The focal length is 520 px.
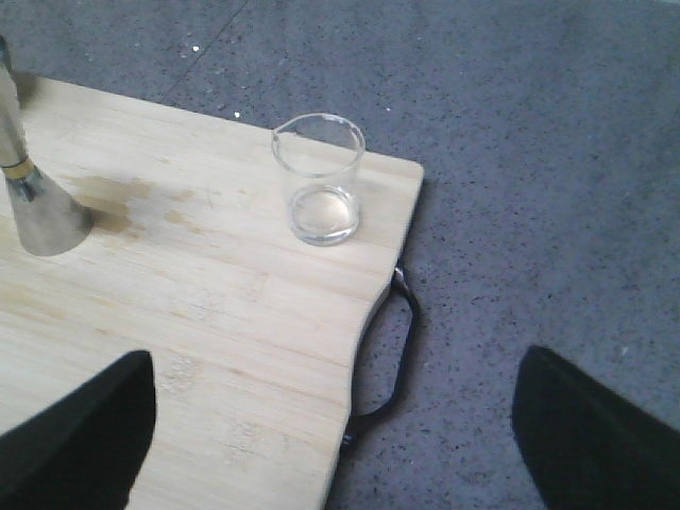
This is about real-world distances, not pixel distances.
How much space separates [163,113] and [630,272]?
328mm

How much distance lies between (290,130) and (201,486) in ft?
0.58

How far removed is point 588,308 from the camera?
0.986 ft

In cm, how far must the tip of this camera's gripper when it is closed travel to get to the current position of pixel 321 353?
14.5

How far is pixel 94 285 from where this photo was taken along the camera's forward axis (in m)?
0.28

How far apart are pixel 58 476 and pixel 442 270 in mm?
261

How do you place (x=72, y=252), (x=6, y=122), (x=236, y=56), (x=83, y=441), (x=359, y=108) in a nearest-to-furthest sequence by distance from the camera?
1. (x=83, y=441)
2. (x=6, y=122)
3. (x=72, y=252)
4. (x=359, y=108)
5. (x=236, y=56)

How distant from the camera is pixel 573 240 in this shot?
33.2 cm

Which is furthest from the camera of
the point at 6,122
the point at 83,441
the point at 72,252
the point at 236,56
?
the point at 236,56

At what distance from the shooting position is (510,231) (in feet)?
1.10

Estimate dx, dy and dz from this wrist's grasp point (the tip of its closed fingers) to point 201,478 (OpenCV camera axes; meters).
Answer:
(-0.061, 0.068, 0.105)

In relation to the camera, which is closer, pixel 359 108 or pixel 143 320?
pixel 143 320

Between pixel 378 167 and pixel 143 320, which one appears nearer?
pixel 143 320

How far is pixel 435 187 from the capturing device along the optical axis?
1.181 ft

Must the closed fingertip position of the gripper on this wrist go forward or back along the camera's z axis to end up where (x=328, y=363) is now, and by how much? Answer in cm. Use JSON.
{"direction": "forward", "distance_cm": 13.9}

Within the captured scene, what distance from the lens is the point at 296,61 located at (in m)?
0.45

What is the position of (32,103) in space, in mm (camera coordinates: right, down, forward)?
(-225, -101, 379)

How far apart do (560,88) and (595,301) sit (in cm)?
21.1

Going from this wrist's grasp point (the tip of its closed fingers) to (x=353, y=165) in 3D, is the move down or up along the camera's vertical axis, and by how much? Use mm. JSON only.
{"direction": "up", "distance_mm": 72}

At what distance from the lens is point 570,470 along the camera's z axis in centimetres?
9.4

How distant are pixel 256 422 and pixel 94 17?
432 millimetres

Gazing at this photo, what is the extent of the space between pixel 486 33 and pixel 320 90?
0.18m

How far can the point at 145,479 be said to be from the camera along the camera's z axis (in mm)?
222

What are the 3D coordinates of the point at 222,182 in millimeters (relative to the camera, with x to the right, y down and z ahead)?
(-78, -40, 334)

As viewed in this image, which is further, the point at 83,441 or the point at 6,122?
the point at 6,122

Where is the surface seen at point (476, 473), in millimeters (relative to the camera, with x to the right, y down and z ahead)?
(61, 106, 243)

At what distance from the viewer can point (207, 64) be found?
0.45 meters
